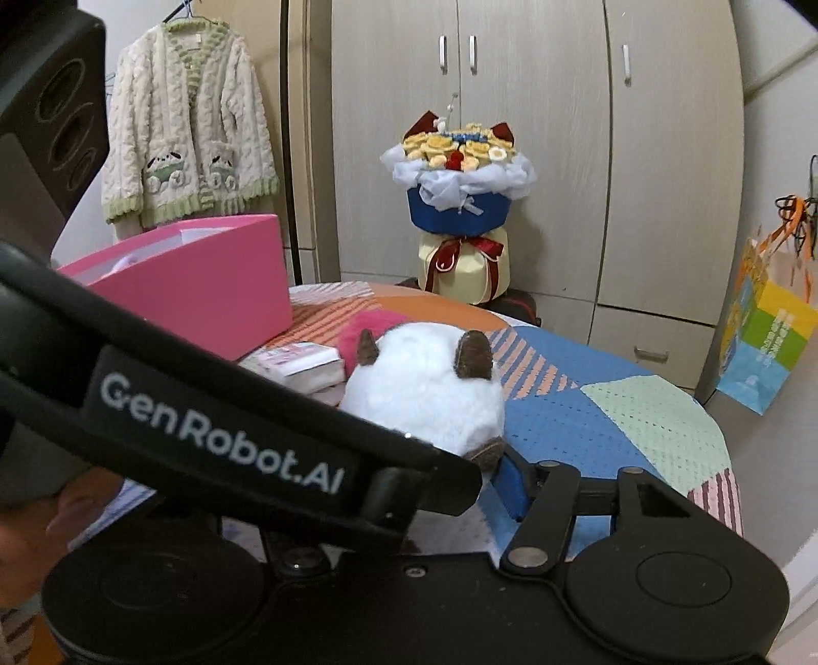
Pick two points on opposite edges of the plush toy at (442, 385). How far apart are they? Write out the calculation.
Real span ≈ 5.4 cm
Endpoints: (358, 360), (504, 404)
Span in the image = √((504 - 358)² + (404 - 360)²) = 152 px
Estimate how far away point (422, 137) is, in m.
0.640
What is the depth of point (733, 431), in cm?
59.5
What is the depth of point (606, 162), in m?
0.698
